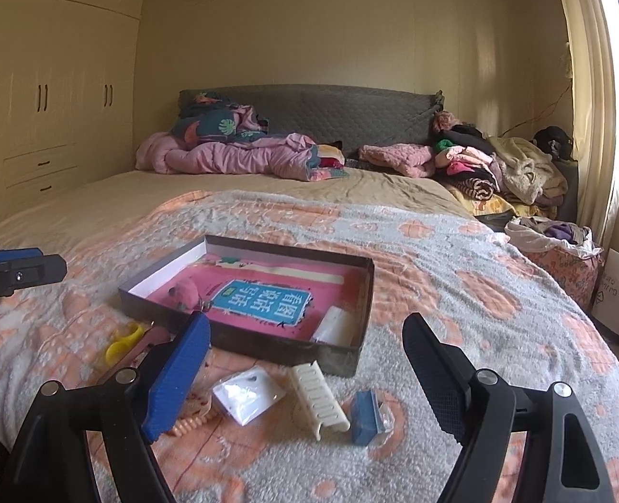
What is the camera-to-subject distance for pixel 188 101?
208.8cm

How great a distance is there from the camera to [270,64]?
210.5 centimetres

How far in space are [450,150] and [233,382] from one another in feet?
5.566

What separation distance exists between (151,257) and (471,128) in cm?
207.2

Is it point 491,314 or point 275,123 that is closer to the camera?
point 491,314

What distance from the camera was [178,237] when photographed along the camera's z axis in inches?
23.44

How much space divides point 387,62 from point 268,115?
1065 mm

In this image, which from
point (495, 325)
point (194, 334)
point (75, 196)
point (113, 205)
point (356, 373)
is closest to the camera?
point (194, 334)

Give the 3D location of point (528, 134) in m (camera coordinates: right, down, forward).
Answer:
(1.756, -0.914, 1.725)

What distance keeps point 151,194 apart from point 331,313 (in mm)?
979

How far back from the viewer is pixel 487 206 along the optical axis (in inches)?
55.86

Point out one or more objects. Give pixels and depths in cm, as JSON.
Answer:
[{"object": "pink book", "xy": [261, 304], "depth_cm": 37.9}, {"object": "box", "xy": [290, 350], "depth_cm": 27.2}]

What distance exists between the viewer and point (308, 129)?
6.764ft

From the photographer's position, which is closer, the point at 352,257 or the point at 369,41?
the point at 352,257

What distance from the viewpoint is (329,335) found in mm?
304

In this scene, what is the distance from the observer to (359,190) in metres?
1.188

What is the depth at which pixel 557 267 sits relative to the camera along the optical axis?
3.152ft

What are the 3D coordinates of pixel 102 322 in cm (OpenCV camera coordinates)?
(-26.2, 9.3, 29.7)
